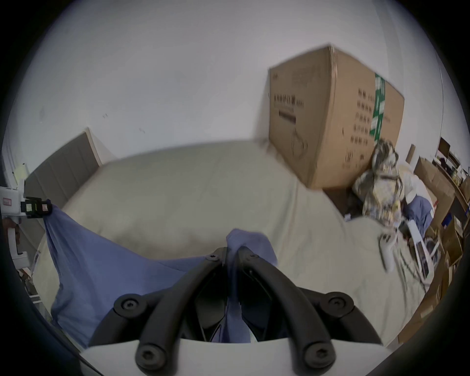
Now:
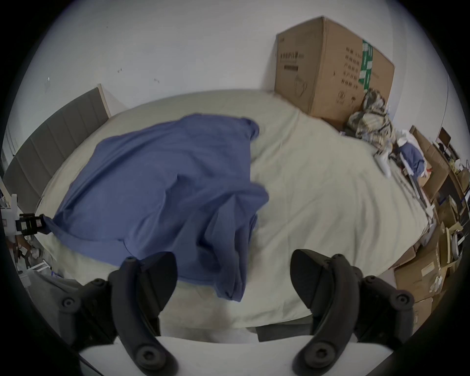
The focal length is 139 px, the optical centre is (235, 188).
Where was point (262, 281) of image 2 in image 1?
out of view
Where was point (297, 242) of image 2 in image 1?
out of view
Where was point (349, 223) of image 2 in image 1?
out of view
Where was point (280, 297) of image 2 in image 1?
out of view
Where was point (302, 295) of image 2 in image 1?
on the gripper
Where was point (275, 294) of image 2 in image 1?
out of view
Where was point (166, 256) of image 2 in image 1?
on the gripper
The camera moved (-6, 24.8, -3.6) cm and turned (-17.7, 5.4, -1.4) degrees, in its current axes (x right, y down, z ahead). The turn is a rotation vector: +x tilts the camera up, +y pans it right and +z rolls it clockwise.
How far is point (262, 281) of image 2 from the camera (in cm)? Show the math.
Match in image 1: out of view, so can't triangulate
Estimated depth ≈ 13.6 cm
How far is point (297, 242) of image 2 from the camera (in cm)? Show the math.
Match in image 1: out of view, so can't triangulate
Estimated depth ≈ 16.5 cm
